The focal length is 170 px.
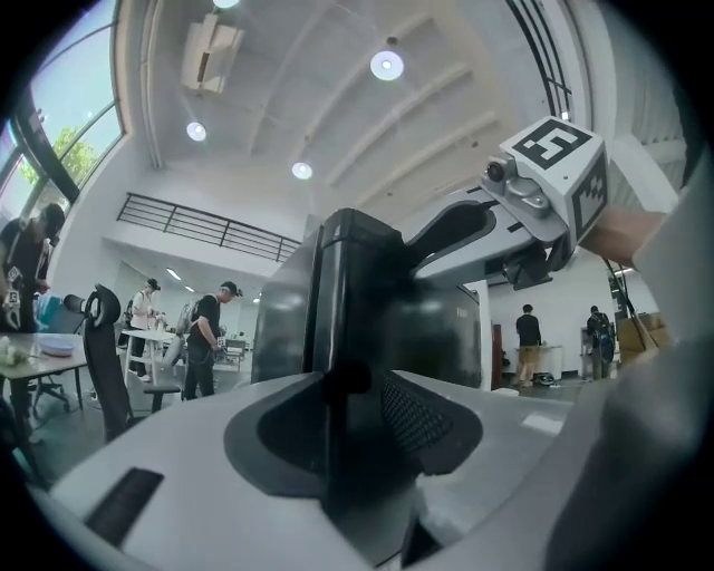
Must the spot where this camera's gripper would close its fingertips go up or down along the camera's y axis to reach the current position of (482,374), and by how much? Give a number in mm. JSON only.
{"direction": "down", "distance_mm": 1016}

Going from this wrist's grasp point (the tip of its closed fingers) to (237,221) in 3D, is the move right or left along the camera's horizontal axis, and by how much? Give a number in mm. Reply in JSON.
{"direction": "left", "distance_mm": 3142}

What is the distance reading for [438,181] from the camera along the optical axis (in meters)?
4.973

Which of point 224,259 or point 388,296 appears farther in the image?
point 224,259

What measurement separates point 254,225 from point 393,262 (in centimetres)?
508.8

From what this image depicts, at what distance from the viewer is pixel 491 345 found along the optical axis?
5.451 feet

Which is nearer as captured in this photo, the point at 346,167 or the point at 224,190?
the point at 224,190

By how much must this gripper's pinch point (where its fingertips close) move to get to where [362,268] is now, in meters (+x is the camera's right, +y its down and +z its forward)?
(-0.004, -0.067, 0.009)

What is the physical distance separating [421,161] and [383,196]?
6.390 feet

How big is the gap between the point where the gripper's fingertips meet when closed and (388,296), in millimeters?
52

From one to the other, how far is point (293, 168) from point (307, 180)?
5.476 feet

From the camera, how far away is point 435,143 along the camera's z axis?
3.794 metres

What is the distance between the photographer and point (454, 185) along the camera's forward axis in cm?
492.8

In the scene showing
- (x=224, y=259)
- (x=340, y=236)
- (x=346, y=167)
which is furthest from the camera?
(x=346, y=167)

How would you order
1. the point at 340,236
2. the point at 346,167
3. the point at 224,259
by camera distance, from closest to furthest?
1. the point at 340,236
2. the point at 224,259
3. the point at 346,167

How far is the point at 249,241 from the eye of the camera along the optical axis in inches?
155.65

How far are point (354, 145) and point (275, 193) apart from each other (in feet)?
9.245

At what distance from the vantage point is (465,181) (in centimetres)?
466.6

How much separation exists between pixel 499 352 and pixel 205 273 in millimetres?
7101

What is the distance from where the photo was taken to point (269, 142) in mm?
3722

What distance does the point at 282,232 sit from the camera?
15.043 feet

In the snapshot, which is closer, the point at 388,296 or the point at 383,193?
the point at 388,296

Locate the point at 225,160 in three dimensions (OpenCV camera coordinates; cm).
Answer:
(-382.1, -373.5, 350.2)

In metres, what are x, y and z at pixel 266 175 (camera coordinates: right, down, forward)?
(-2.791, -3.462, 4.316)

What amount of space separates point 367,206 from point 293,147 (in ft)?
11.429

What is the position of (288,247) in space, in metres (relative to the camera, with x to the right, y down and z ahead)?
(-1.963, -1.156, 4.638)

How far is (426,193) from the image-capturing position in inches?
217.64
